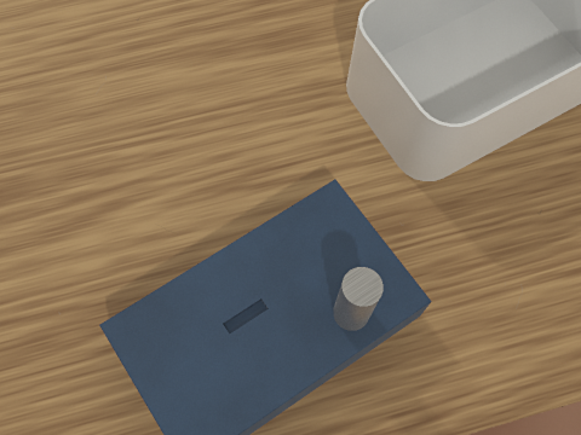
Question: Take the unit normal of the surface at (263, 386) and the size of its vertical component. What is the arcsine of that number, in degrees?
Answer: 90 degrees

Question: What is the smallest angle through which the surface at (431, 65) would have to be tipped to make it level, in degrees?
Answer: 0 degrees

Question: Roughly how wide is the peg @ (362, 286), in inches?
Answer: 0.7 inches

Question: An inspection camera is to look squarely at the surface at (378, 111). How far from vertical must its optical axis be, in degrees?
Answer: 90 degrees

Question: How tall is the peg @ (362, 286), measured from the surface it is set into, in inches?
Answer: 1.8 inches

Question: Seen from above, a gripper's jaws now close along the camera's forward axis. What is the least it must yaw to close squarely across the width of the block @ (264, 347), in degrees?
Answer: 35 degrees

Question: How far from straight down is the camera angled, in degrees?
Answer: 23 degrees

